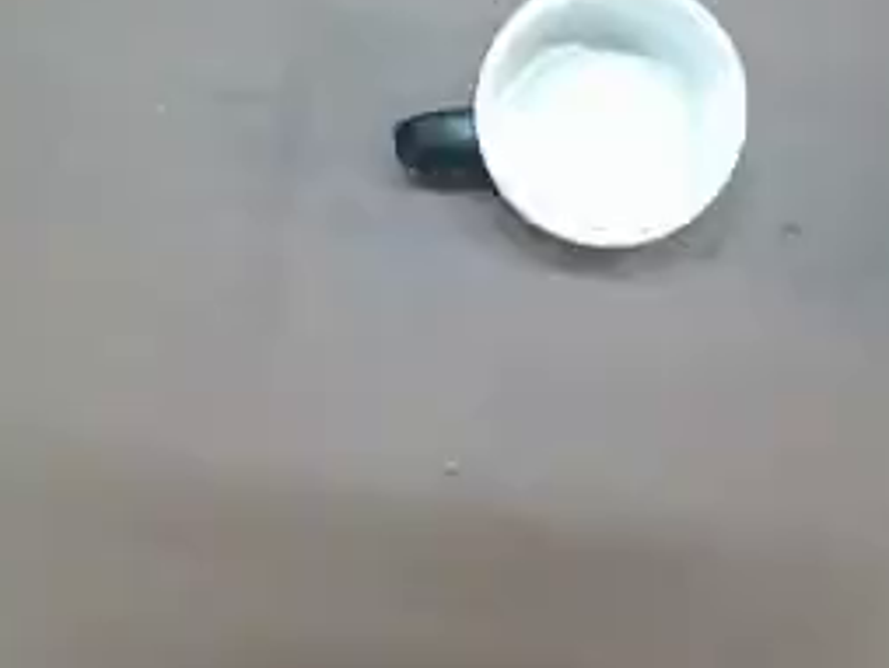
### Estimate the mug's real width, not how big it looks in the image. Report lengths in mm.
98 millimetres

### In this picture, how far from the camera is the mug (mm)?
544 millimetres

